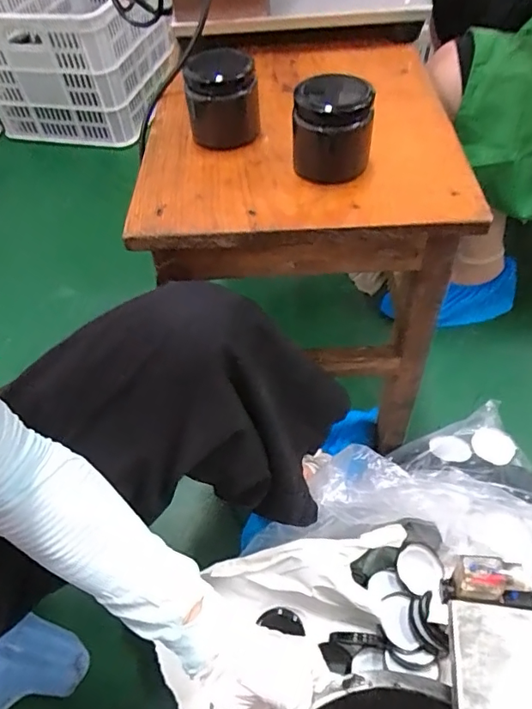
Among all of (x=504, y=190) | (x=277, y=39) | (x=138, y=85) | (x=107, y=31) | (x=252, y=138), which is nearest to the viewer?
(x=252, y=138)

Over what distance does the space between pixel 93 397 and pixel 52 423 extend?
0.120 ft

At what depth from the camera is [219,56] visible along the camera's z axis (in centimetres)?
46.1

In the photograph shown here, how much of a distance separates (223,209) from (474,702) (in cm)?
39.9

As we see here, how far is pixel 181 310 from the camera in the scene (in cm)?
37.2

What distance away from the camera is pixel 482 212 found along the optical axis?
393mm

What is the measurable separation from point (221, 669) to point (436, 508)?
0.33m

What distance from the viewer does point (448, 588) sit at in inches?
15.15

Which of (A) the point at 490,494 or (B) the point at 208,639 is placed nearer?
(B) the point at 208,639

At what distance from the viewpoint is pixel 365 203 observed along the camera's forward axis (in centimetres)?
41.4

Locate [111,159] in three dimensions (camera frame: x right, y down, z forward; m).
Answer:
(-0.414, -0.525, 1.352)

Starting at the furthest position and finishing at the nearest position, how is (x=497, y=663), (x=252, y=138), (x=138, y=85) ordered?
(x=138, y=85) > (x=252, y=138) > (x=497, y=663)

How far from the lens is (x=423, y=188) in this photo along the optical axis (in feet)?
1.38

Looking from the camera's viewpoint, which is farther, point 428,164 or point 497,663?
point 428,164

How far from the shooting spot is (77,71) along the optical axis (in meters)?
1.23

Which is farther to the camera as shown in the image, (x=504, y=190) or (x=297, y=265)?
(x=504, y=190)

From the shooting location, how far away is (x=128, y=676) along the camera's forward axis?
62.6 cm

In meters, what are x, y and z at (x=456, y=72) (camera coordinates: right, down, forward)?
(0.247, -0.367, 0.654)

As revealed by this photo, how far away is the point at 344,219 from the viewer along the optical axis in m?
0.40

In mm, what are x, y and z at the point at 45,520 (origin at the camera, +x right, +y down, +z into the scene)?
(-156, 117, 354)

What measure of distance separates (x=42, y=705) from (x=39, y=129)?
1342 mm

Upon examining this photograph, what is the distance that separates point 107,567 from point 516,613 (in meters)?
0.29

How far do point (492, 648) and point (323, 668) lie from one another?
0.438 feet
